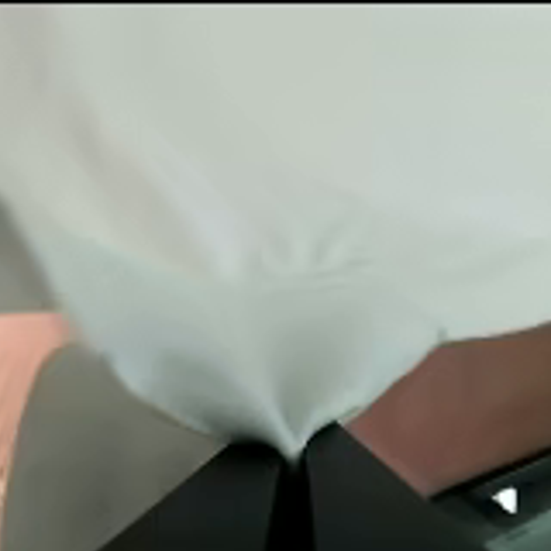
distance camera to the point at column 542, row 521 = 52.1 cm.
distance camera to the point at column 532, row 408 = 51.1 cm.
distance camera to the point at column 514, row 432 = 50.5 cm.
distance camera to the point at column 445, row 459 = 45.6 cm.
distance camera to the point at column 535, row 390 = 50.9 cm.
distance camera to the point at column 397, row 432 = 42.5 cm.
